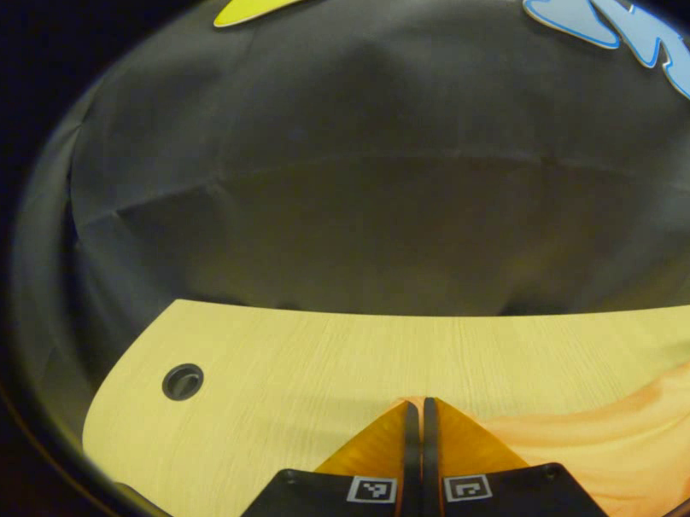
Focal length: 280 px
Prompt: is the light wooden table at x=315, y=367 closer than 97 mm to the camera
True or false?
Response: False.

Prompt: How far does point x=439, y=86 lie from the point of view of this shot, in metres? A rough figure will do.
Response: 0.17 m.

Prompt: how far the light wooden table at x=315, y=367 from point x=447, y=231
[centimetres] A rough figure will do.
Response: 18 cm.

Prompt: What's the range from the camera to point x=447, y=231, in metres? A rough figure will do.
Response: 0.23 m.

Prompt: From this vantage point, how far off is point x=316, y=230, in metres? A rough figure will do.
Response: 0.26 m.

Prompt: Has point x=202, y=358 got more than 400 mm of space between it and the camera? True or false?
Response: False.

